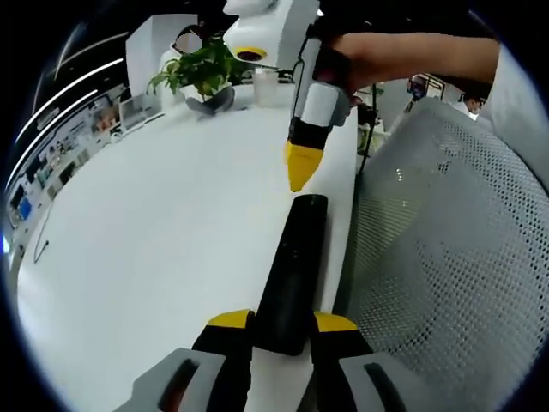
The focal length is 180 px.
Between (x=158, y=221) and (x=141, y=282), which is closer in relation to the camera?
(x=141, y=282)

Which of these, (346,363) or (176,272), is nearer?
(346,363)

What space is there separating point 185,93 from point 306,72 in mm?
733

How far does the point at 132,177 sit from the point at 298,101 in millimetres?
362

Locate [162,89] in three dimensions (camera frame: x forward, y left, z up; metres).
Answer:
(1.512, 1.598, 1.730)

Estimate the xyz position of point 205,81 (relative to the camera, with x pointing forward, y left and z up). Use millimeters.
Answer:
(443, 269, 480)

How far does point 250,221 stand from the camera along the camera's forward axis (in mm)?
188

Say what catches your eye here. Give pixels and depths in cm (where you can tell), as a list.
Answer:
- green potted plant [199, 73]
- white table [162, 249]: 16.3 cm
- long black plastic remote control [292, 273]: 12.0 cm

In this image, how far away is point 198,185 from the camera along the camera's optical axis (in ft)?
0.77

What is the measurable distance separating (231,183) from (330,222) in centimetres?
14.0

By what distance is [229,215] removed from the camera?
19.4 centimetres

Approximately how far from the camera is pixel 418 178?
13.4 cm

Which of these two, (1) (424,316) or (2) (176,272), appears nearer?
(1) (424,316)

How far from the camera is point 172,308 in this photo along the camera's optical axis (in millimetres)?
123

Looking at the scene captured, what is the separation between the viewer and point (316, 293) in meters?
0.13

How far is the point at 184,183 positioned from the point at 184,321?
0.20 m

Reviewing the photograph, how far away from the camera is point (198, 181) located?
0.789 ft

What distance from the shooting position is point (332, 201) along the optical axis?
0.676ft
